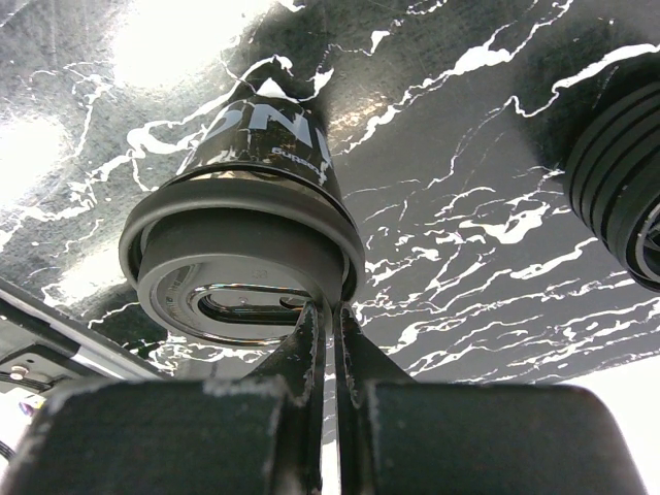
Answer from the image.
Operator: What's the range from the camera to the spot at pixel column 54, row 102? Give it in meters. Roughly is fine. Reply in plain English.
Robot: The camera sees the spot at pixel column 54, row 102 at a depth of 0.21 m.
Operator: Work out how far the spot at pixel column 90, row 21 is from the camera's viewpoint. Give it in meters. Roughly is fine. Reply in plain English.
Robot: The spot at pixel column 90, row 21 is at a depth of 0.18 m.
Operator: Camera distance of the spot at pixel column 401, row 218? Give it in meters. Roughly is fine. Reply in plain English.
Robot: In camera coordinates, the spot at pixel column 401, row 218 has a depth of 0.27 m.
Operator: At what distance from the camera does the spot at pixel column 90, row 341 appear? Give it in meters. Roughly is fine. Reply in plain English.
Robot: The image puts the spot at pixel column 90, row 341 at a depth of 0.37 m.
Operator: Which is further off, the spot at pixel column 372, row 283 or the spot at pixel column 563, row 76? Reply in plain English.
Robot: Checking the spot at pixel column 372, row 283 against the spot at pixel column 563, row 76, the farther from the camera turns out to be the spot at pixel column 372, row 283.
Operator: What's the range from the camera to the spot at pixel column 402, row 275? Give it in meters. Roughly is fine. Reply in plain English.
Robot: The range from the camera to the spot at pixel column 402, row 275 is 0.31 m.
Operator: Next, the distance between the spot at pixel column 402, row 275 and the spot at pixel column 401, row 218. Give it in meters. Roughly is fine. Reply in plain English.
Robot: The spot at pixel column 402, row 275 and the spot at pixel column 401, row 218 sit about 0.06 m from each other.
